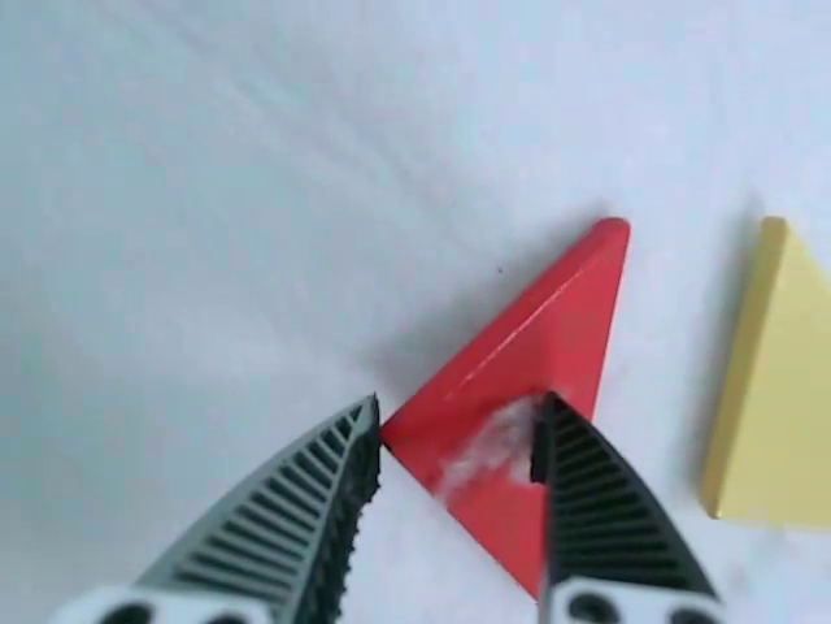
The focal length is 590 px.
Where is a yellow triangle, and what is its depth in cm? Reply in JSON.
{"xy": [781, 390], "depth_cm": 11.5}
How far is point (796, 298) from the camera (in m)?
0.111
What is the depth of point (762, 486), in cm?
12.1
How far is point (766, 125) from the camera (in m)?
0.106
